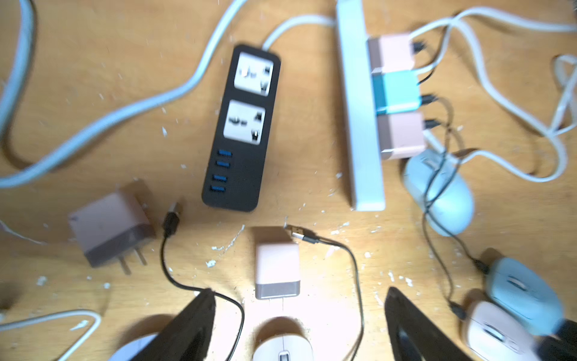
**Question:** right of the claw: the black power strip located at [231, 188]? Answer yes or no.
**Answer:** No.

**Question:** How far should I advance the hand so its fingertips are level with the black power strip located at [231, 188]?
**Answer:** About 3.7 inches, forward only.

